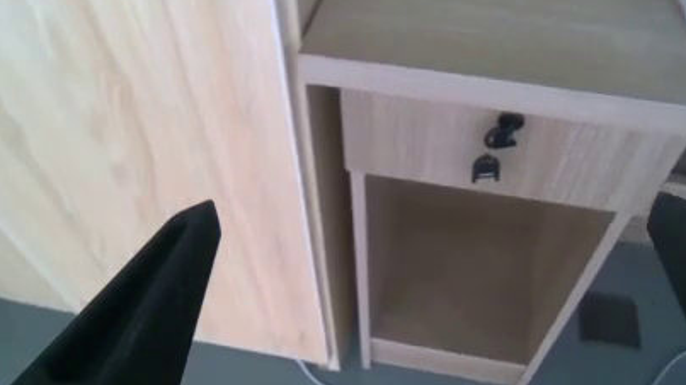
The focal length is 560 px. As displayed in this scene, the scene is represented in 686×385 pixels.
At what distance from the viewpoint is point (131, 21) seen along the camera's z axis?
0.458m

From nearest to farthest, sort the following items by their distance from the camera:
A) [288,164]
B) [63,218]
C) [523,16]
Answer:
[523,16]
[288,164]
[63,218]

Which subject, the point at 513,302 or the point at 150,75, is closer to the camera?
the point at 150,75

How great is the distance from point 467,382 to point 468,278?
0.187 meters

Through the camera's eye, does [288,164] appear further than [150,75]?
Yes

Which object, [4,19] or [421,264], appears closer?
[4,19]

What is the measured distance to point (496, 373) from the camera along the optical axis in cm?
89.5

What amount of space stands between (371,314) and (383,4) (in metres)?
0.503

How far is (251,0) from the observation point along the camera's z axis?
0.423m

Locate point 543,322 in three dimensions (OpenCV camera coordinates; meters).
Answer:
(0.286, 0.187, 0.770)

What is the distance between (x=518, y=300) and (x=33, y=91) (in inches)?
29.12

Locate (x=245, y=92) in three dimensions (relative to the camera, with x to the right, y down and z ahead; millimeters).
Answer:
(-82, -82, 490)

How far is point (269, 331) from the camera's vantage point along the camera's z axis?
0.838 metres

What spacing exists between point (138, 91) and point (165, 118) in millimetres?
33

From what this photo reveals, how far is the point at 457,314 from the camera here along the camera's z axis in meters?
0.901

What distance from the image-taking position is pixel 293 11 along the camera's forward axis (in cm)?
44.2

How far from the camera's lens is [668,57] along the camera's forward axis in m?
0.436

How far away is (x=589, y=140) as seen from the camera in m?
0.463

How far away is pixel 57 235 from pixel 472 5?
23.05 inches

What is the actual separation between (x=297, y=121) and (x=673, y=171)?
1.122 ft

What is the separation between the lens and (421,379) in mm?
957

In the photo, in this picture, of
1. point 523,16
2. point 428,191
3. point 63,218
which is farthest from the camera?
point 428,191

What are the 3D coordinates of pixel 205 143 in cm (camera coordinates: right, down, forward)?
(-13.1, -4.4, 54.9)
